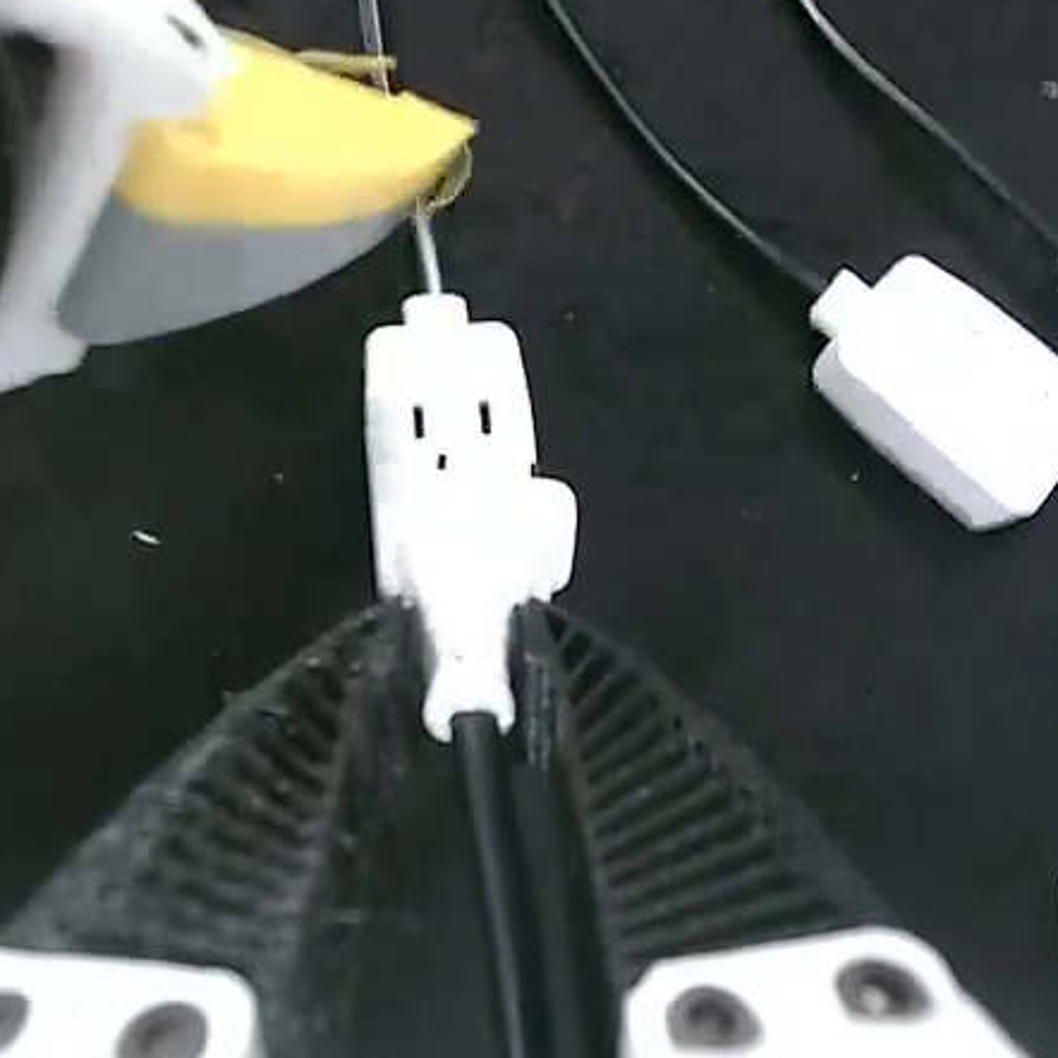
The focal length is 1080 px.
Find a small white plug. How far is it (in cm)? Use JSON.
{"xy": [984, 417], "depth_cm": 20.6}
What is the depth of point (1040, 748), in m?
0.223
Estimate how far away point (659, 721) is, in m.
0.106
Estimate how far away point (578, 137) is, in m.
0.222
